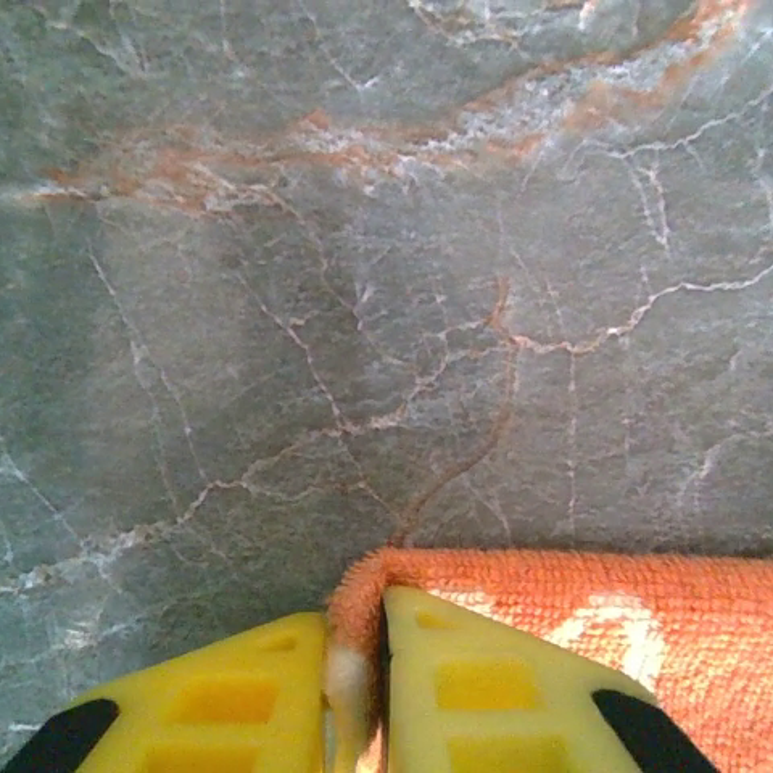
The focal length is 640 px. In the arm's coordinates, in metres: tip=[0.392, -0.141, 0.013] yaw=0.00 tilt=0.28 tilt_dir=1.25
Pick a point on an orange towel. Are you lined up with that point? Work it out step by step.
Orange towel: at (749, 648)
Going straight down, the gripper lands at: (354, 622)
Error right in the picture ~ 0.055 m
Error up in the picture ~ -0.002 m
Picture right, in the arm's axes = (cos(yaw), sin(yaw)) = (cos(0.00), sin(0.00)) = (1.000, 0.000)
Picture up, in the arm's axes = (-sin(yaw), cos(yaw)) = (0.000, 1.000)
Move = error right * picture right + error up * picture up = 0.055 * (1.000, 0.000) + (-0.002) * (0.000, 1.000) = (0.055, -0.002) m
New position = tip + move = (0.392, -0.141) + (0.055, -0.002) = (0.447, -0.143) m
Length of the move = sqrt(0.055**2 + (-0.002)**2) = 0.055 m
Lined up (within 0.02 m)? 0.055 >= 0.02, so no
